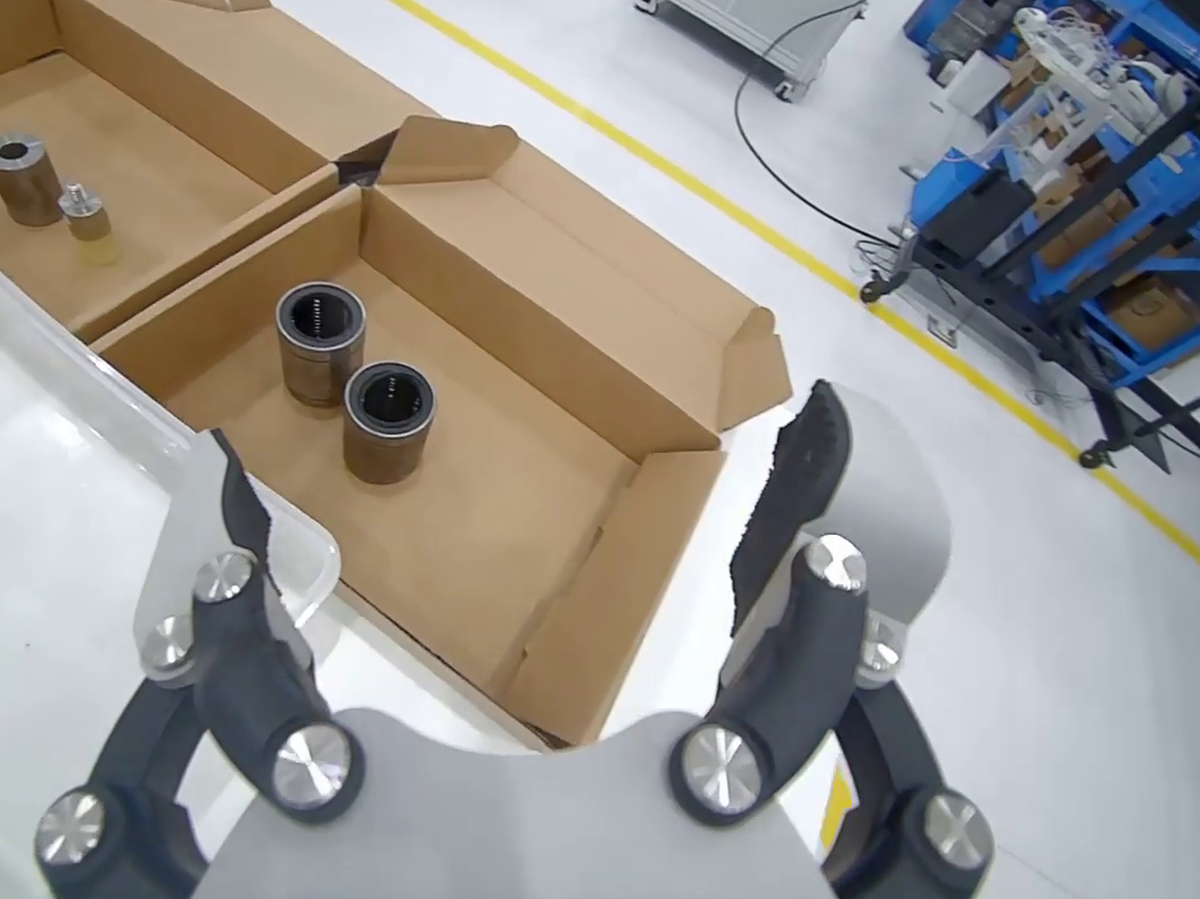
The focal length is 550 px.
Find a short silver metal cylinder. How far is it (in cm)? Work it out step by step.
Pixel: (21, 167)
Edge pixels: (4, 134), (46, 224)
Size in pixels = sqrt((46 - 4)**2 + (224 - 134)**2) = 99 px
Real size ~ 6.2 cm
Depth = focal length * real size / size in pixels = 550 * 6.2 / 99 = 34.4 cm
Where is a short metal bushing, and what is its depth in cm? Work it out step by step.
Pixel: (319, 318)
Edge pixels: (321, 282), (321, 405)
Size in pixels = 405 - 282 = 123 px
Real size ~ 8.3 cm
Depth = focal length * real size / size in pixels = 550 * 8.3 / 123 = 37.1 cm
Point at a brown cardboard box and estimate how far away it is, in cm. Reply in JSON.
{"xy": [588, 364], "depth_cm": 40.5}
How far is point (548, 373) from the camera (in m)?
0.427
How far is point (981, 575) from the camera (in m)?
1.330
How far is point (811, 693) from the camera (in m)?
0.067
